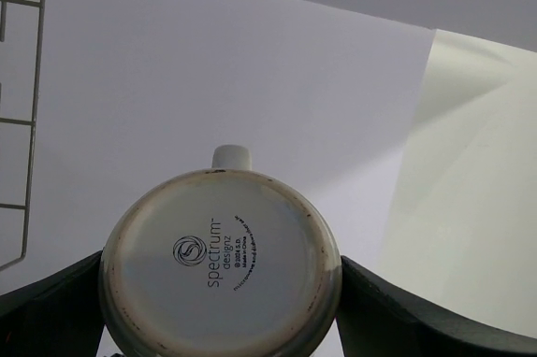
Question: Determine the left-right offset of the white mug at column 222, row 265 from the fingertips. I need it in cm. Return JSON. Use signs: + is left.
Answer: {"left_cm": -0.2}

